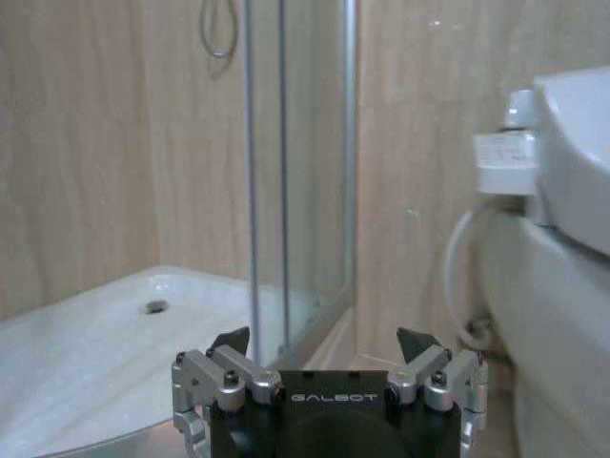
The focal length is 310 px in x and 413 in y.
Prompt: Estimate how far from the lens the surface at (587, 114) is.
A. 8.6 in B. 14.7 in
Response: B. 14.7 in

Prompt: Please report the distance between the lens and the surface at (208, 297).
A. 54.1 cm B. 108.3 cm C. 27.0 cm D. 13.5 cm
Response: B. 108.3 cm

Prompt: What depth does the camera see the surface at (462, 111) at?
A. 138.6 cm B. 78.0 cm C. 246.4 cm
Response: B. 78.0 cm

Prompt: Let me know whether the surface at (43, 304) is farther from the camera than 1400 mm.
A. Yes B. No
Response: B. No

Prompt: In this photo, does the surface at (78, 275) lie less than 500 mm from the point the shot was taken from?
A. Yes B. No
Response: B. No

